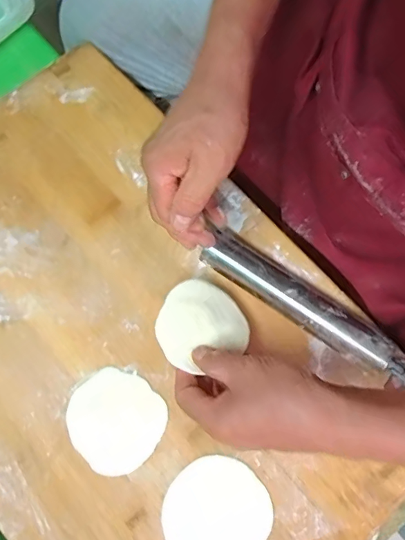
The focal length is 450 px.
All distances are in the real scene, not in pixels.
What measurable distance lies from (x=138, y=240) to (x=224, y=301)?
0.12 meters

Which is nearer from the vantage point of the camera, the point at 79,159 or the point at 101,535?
the point at 101,535

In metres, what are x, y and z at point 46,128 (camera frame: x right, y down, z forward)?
(-0.176, -0.161, 0.509)

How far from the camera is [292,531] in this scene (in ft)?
1.34

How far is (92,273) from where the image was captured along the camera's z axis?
46.6 centimetres

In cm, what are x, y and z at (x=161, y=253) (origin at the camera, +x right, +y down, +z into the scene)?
(-4.3, -1.8, 47.3)

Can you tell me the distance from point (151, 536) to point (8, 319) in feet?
0.80

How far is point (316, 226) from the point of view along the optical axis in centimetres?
56.9

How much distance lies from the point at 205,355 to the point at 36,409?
176 millimetres

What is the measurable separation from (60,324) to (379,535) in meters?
0.36

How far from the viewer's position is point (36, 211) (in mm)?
481

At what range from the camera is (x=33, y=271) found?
467 millimetres

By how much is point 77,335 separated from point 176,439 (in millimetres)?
139

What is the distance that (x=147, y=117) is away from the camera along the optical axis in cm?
50.1

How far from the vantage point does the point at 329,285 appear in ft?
1.52

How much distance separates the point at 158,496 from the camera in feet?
1.36

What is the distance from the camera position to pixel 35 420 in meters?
0.43

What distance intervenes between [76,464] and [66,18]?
0.51m

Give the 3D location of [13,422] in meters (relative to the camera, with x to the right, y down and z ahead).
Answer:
(-0.178, 0.143, 0.428)

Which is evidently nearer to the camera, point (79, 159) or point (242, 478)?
point (242, 478)

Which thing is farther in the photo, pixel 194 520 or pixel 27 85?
pixel 27 85
